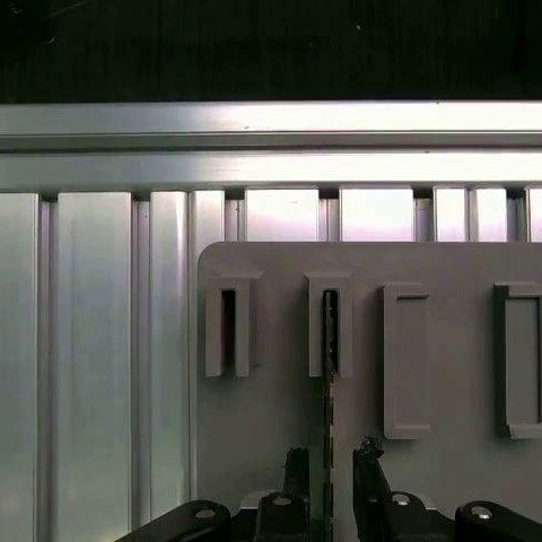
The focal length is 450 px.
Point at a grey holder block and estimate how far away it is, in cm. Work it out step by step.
Location: (524, 341)
Opposite edges: (523, 282), (526, 438)
Size in the image = √((526 − 523)² + (438 − 282)²) = 156 px
Actual size ≈ 5.9 cm
Depth = focal length × actual size ÷ size in the image = 450 × 5.9 ÷ 156 = 17.0 cm
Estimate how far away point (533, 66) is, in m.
1.021
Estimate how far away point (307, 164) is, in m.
0.189
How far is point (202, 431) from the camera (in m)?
0.180
